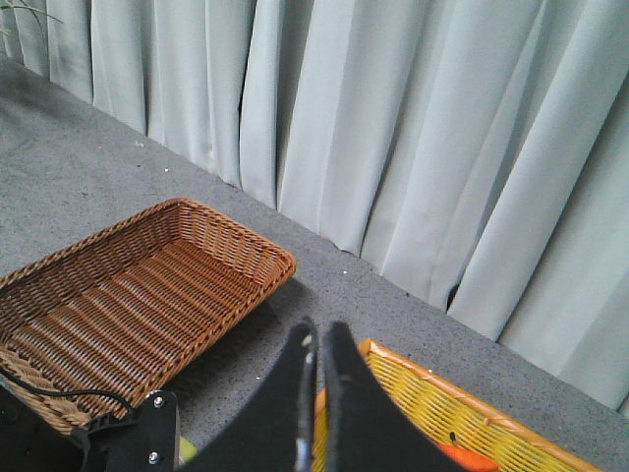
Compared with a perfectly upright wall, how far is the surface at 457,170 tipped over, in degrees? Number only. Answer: 3
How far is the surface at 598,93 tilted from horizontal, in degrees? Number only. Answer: 87
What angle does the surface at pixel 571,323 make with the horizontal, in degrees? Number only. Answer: 87
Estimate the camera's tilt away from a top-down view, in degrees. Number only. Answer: 53
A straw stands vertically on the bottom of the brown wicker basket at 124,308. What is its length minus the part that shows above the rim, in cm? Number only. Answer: 5.5
